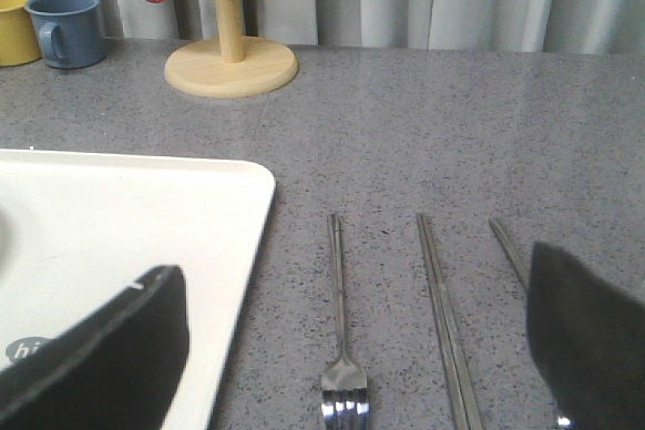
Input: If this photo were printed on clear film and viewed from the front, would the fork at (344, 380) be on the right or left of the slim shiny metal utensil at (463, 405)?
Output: Left.
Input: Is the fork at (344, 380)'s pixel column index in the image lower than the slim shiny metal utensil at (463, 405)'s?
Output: Yes.
